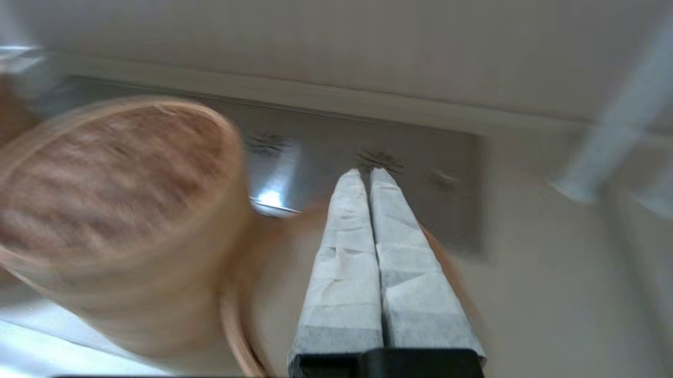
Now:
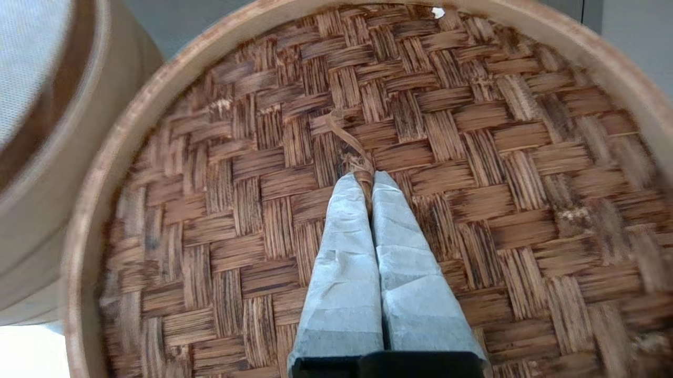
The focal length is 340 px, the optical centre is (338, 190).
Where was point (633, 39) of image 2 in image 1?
[510, 185]
